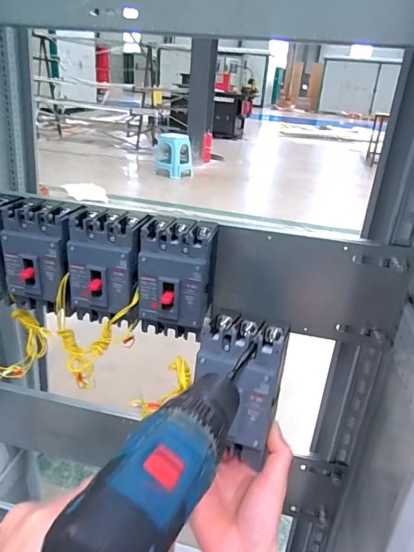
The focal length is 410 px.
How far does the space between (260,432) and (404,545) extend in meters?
0.143

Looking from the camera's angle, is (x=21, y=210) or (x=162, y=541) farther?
(x=21, y=210)

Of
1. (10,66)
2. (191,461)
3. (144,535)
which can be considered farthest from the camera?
(10,66)

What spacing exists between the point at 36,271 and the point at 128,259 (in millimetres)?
116

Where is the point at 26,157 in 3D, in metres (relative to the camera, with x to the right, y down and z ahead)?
(-0.390, -0.256, 0.894)

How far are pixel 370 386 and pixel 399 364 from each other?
0.054m

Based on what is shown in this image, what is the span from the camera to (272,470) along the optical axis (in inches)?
14.88

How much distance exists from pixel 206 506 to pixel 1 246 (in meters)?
0.357

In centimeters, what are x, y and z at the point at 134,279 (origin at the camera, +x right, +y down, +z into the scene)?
(-8.2, 0.4, 46.5)

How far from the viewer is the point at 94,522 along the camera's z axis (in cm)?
16.3

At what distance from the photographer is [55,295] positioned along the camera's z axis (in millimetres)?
490

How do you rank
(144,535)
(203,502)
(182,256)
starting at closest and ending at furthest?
(144,535), (203,502), (182,256)

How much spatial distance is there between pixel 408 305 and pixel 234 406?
28.9cm

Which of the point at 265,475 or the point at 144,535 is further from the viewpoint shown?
the point at 265,475

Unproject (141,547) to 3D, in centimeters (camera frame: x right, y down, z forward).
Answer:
(-2.6, 10.8, 16.5)

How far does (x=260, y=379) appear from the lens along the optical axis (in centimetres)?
36.6

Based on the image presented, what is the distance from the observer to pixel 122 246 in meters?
0.456

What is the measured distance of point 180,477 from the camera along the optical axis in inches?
7.69

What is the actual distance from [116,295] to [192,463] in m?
0.294

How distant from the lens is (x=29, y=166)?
0.913 metres

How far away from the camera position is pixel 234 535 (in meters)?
0.348

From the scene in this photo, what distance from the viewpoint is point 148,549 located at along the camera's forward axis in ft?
0.543

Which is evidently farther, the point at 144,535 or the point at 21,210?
the point at 21,210
